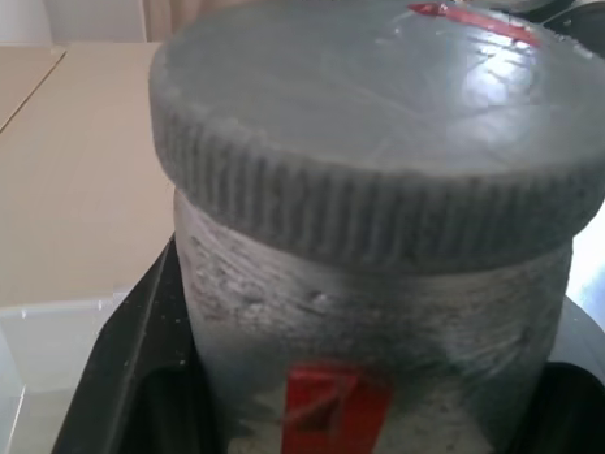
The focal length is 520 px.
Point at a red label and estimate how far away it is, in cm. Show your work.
Location: (433, 9)
Edges: (416, 4), (536, 38)
Size in pixels = sqrt((536 - 416)**2 + (38 - 4)**2) = 125 px
Actual size ~ 1.6 cm
Depth = focal length * actual size / size in pixels = 520 * 1.6 / 125 = 6.7 cm
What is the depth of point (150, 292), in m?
0.07
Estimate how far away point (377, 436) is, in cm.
5.9
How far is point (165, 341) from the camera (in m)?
0.06
